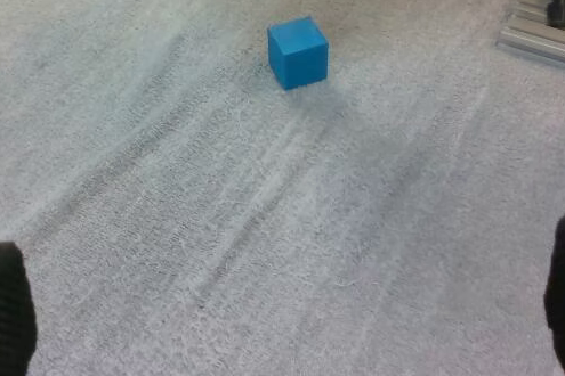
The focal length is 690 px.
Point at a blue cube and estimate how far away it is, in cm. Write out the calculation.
Pixel: (298, 45)
Opposite edges: (290, 22), (307, 84)
Apparent size = sqrt((307 - 290)**2 + (84 - 22)**2) = 64 px
Physical size ~ 5.4 cm
Distance = focal length * physical size / apparent size = 690 * 5.4 / 64 = 58.2 cm
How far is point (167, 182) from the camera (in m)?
0.53
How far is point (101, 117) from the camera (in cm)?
57.9
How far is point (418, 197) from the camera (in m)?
0.51
